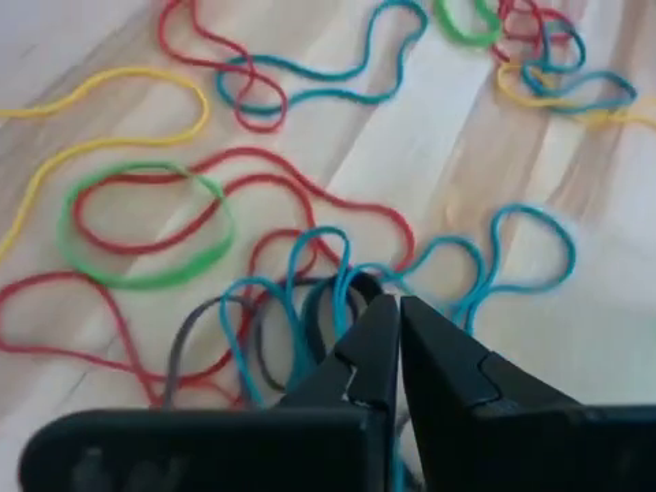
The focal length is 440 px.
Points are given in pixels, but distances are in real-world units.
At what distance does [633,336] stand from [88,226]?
0.233 metres

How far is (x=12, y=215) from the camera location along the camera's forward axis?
0.171 meters

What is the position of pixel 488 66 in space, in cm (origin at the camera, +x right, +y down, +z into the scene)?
(9.3, -10.4, 25.0)

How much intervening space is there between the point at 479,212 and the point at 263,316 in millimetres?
110

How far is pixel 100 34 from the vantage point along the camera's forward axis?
21.3 cm

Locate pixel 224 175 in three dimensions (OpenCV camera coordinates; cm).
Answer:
(-4.3, -3.0, 19.2)

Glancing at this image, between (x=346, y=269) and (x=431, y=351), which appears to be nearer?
(x=431, y=351)

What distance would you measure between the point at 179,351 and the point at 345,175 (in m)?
0.100

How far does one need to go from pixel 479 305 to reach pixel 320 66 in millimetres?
142

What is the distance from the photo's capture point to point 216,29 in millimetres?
226

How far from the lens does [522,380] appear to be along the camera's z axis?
6.4 centimetres

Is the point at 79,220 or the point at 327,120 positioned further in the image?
the point at 327,120

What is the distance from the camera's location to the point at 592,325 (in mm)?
189

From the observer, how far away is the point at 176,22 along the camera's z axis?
224 mm

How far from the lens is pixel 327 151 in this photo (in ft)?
0.674

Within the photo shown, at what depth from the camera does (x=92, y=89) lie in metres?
0.199

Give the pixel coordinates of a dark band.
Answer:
(357,286)
